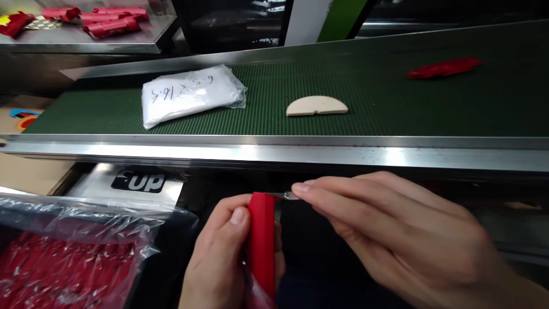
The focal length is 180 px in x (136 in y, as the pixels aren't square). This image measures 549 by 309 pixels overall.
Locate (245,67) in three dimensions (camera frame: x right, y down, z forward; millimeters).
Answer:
(-70, -289, 415)

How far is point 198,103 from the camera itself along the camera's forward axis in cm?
33.4

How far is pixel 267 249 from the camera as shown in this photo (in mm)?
143

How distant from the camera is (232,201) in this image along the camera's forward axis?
16.1 cm

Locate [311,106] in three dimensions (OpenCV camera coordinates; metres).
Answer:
(0.064, -0.114, 0.331)

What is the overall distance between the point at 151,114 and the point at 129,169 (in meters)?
0.347

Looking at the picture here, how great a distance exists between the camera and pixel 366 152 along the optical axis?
30.0 centimetres

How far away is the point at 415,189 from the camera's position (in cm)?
15.3

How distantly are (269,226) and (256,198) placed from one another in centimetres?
2.7

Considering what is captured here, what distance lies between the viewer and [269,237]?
0.472 feet

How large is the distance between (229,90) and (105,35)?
281mm

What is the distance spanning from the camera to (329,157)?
11.61 inches

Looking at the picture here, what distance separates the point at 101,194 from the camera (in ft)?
1.580

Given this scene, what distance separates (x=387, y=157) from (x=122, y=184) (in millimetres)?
674

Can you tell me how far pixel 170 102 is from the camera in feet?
1.088

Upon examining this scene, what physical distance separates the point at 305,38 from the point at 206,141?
1.407 feet

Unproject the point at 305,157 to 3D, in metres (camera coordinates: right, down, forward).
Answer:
(0.046, 0.005, 0.297)
